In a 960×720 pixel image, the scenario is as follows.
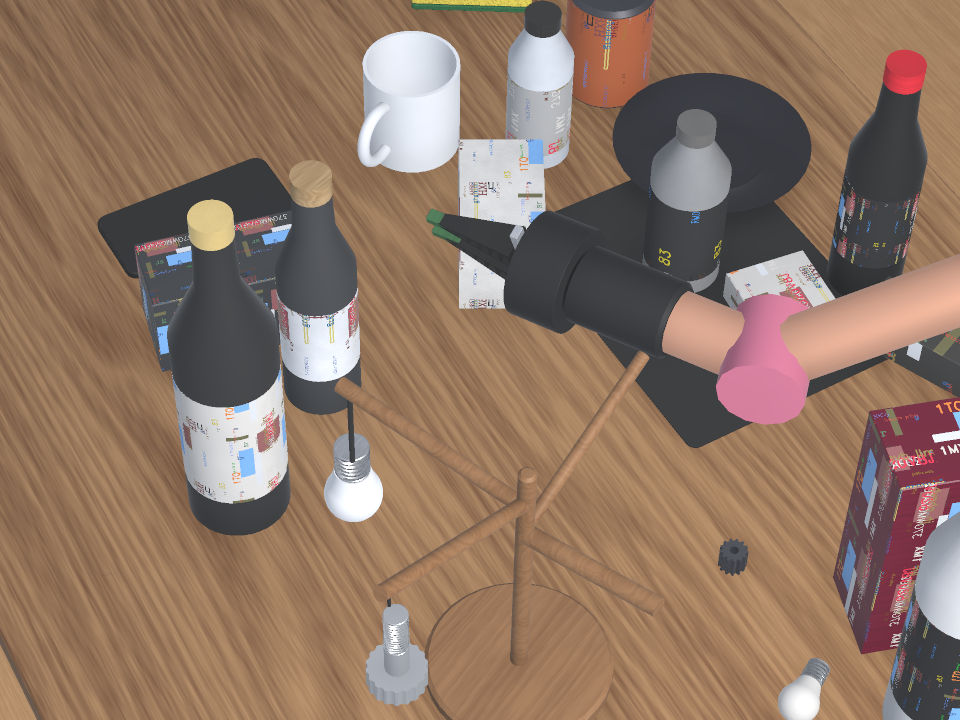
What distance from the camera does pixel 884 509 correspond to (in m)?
1.591

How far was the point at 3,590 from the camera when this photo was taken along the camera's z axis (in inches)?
67.83

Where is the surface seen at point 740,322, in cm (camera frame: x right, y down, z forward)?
(17.8, -2.6, 162.9)

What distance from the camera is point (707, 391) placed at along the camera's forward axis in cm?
185.0

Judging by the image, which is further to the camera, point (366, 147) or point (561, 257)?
point (366, 147)

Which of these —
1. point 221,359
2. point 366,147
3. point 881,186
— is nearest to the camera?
point 221,359

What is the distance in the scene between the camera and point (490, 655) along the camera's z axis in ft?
5.499

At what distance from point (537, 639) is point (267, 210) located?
0.473m

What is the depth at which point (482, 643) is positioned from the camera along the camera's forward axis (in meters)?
1.682

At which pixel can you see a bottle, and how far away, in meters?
(688, 202), 1.835 meters

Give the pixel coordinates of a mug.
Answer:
(410,119)

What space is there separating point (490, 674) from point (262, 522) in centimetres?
21.4

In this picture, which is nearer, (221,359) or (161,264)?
(221,359)

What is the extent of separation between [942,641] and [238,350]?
503 mm

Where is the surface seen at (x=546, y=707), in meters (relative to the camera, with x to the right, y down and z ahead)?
(0.046, 0.240, 1.649)

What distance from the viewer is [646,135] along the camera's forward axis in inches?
79.53

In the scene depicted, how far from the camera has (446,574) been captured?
5.699ft

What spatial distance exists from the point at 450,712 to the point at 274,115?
0.621 metres

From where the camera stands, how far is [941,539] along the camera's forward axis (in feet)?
4.954
